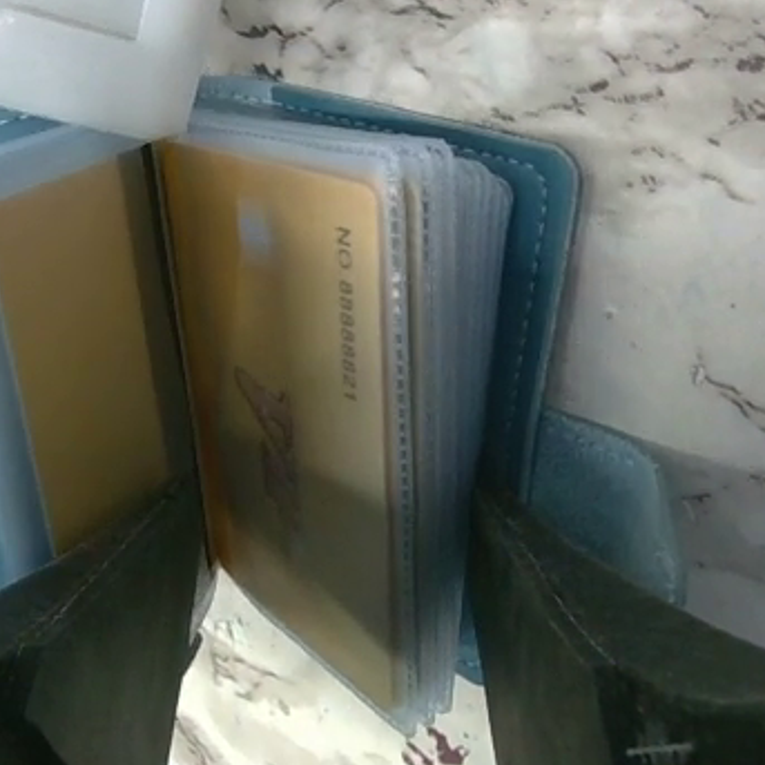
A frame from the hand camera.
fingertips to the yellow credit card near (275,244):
4.9 cm
